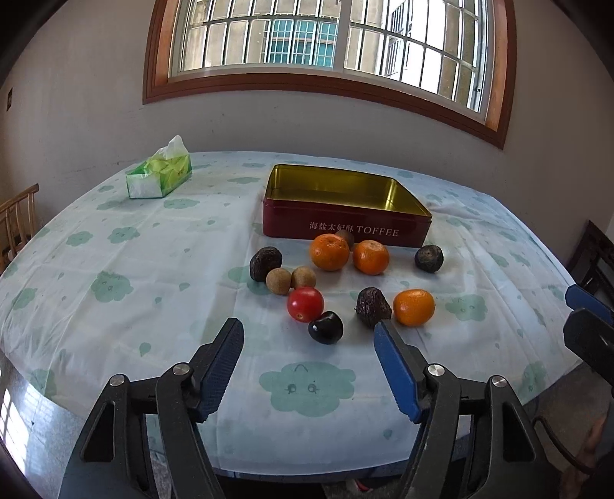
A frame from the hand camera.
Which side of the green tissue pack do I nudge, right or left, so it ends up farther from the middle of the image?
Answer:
Right.
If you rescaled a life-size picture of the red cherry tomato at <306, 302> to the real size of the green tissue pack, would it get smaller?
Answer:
No.
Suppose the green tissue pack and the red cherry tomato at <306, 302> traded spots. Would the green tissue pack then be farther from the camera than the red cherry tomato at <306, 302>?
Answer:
No.
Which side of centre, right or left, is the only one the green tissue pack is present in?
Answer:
Left.
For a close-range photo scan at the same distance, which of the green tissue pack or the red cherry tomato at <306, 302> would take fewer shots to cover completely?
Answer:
The red cherry tomato.
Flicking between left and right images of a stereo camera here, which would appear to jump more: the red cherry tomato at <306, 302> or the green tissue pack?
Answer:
The red cherry tomato.
